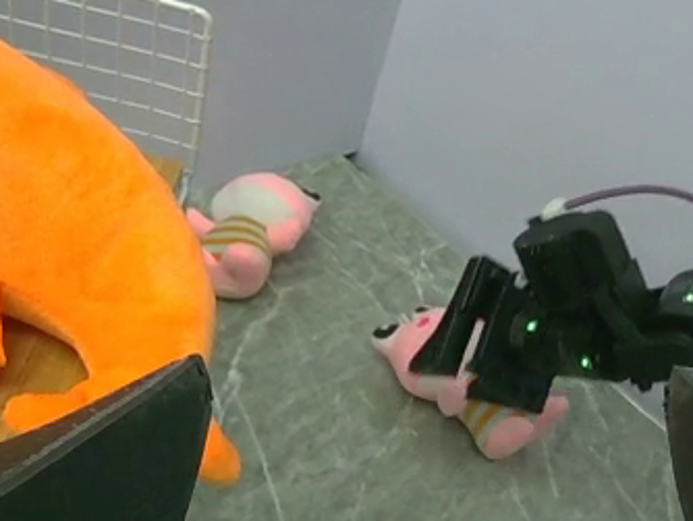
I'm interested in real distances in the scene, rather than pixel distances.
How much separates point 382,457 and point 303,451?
0.076m

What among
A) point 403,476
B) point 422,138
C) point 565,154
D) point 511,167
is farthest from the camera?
point 422,138

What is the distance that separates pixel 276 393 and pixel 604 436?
360 millimetres

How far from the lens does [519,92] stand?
0.966 metres

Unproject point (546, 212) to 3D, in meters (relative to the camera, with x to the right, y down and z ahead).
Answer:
(0.145, -0.035, 0.577)

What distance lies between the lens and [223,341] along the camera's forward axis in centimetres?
85.1

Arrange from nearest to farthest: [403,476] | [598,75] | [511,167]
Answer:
[403,476]
[598,75]
[511,167]

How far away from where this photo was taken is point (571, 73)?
90.6cm

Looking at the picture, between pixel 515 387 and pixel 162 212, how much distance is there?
1.451 feet

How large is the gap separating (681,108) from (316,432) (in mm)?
500

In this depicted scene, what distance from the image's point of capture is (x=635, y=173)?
87.9 cm

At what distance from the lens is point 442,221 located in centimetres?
112.5

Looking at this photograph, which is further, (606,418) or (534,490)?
(606,418)

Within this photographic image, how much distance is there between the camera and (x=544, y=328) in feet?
1.907

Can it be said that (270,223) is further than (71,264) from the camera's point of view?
Yes

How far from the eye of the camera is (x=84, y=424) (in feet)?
0.375

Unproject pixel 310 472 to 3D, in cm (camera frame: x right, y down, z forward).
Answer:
(-3.2, 19.4, 75.0)

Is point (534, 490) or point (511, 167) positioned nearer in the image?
point (534, 490)

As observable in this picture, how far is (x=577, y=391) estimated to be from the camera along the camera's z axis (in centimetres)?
90.9

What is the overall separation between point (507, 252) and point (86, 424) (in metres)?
0.969

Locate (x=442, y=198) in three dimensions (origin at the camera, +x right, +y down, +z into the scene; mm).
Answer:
(133, -85, 1112)

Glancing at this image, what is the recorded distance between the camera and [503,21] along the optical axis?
95.6cm

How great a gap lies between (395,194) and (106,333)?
95.0 centimetres
